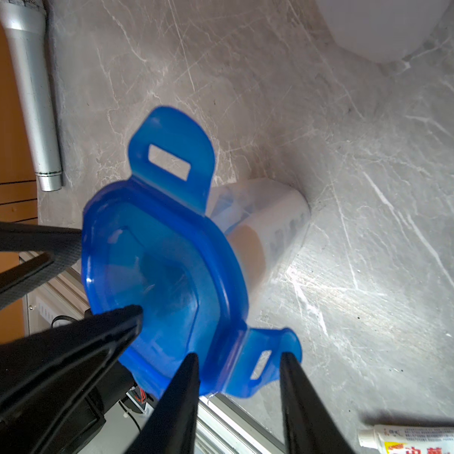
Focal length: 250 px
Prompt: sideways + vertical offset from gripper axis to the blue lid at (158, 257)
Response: left 31 millimetres, then up 34 millimetres

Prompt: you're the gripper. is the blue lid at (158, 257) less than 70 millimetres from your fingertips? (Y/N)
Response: Y

